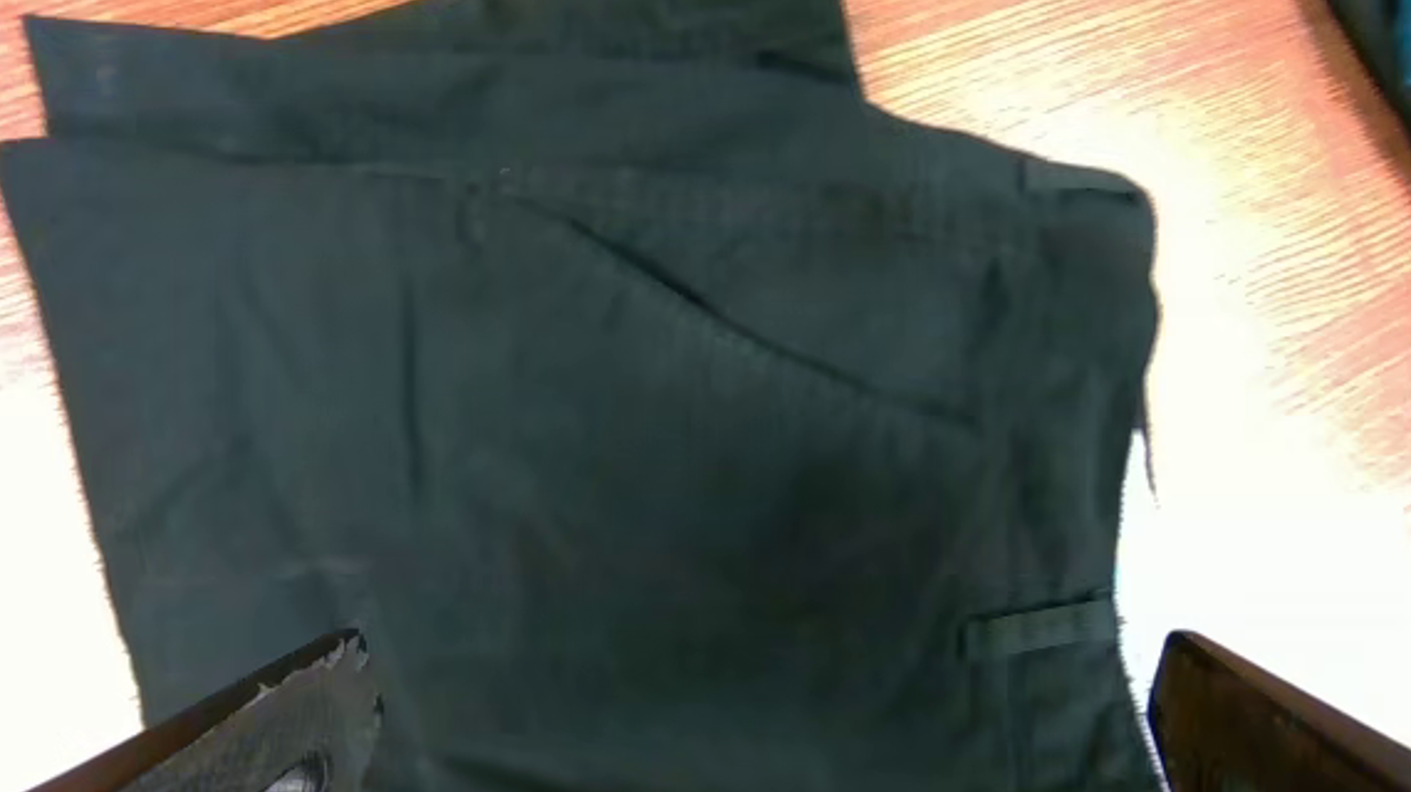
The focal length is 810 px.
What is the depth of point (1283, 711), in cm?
7.2
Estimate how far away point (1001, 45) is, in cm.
26.8
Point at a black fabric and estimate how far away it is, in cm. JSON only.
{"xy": [602, 357], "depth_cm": 22.7}
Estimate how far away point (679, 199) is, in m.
0.23
